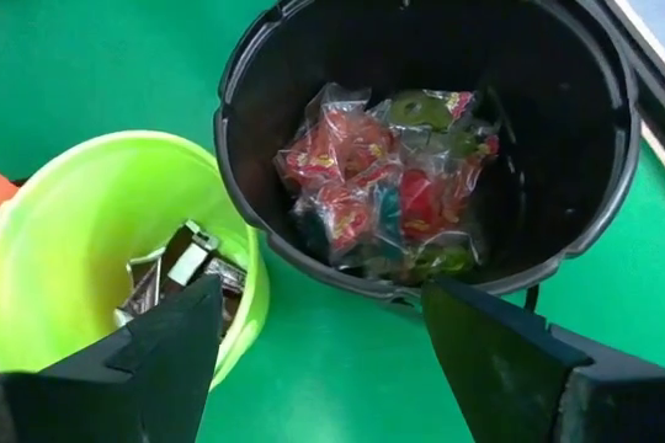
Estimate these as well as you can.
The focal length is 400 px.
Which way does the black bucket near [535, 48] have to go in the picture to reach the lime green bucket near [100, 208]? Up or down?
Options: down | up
down
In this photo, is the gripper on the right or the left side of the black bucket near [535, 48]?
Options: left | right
left
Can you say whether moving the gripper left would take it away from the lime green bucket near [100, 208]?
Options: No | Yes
No
